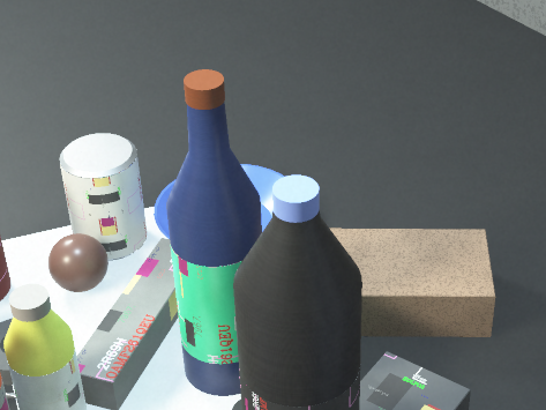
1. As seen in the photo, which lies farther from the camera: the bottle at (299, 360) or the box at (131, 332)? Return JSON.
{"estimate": "box"}
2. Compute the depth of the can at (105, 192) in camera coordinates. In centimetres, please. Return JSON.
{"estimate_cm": 111.2}
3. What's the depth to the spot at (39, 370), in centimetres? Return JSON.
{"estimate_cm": 91.3}
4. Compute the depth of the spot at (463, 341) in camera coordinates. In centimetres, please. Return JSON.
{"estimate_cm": 105.8}
